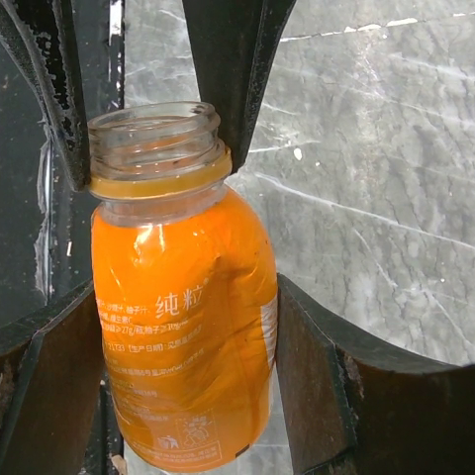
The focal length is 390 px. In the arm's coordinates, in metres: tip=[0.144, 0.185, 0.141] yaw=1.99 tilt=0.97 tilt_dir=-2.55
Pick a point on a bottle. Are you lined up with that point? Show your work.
Bottle: at (184, 267)
Where the gripper would land if it went straight down: (190, 283)
Offset right in the picture ~ 0.013 m
Offset up in the picture ~ 0.007 m
Picture right, in the arm's axes = (cos(yaw), sin(yaw)) = (cos(1.99), sin(1.99)) = (-0.407, 0.913)
Picture up, in the arm's axes = (-sin(yaw), cos(yaw)) = (-0.913, -0.407)
Move = offset right * picture right + offset up * picture up = 0.013 * (-0.407, 0.913) + 0.007 * (-0.913, -0.407) = (-0.012, 0.009) m
New position = tip + move = (0.144, 0.185) + (-0.012, 0.009) = (0.132, 0.194) m
Distance to move = sqrt((-0.012)**2 + 0.009**2) = 0.015 m
Lined up (within 0.02 m)? 0.015 < 0.02, so yes
